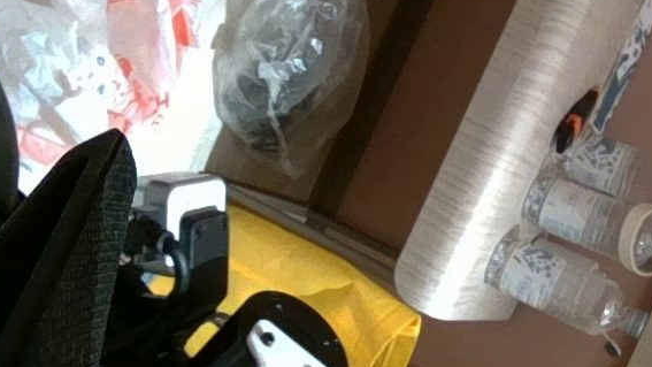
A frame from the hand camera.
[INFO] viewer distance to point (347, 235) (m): 1.21
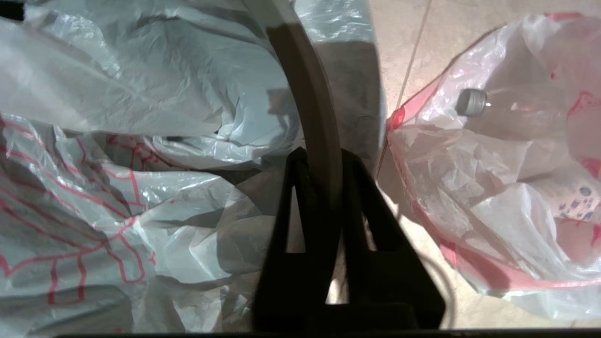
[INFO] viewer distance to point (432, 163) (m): 0.20
